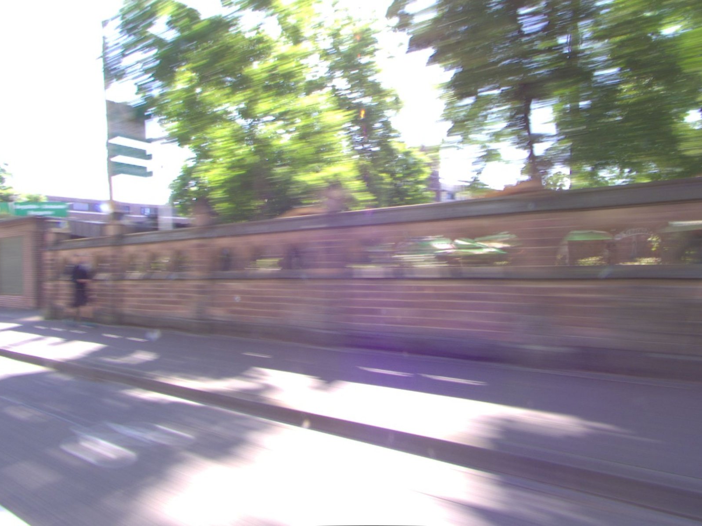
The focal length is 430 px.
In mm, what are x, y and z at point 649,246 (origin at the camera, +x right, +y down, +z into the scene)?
(3538, -187, 4961)

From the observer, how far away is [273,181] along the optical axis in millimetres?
12330

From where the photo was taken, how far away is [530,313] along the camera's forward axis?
5553 millimetres

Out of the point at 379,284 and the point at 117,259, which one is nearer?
the point at 379,284

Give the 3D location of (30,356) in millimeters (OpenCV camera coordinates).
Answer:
(-5954, 1666, 8248)

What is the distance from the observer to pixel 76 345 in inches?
356

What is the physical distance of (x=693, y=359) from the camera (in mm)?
4660

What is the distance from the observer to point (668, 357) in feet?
15.7

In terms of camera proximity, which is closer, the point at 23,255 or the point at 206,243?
the point at 206,243

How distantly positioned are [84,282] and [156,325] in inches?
98.6

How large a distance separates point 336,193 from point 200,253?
371 centimetres

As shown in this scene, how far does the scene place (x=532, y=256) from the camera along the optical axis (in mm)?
5606

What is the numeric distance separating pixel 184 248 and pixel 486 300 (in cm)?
691

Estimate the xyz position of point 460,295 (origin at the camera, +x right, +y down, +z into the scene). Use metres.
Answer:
(1.60, 0.46, 6.20)

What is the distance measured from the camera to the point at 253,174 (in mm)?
11886

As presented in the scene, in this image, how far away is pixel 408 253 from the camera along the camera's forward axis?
270 inches

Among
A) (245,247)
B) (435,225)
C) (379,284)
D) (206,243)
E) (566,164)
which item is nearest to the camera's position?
(435,225)

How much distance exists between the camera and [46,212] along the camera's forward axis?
738 inches

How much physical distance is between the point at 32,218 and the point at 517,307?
1784cm

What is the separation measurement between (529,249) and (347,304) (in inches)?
121

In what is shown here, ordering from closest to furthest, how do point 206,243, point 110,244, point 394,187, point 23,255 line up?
point 206,243 < point 110,244 < point 23,255 < point 394,187

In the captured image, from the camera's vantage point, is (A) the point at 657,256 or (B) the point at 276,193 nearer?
(A) the point at 657,256

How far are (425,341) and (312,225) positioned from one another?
9.52 ft
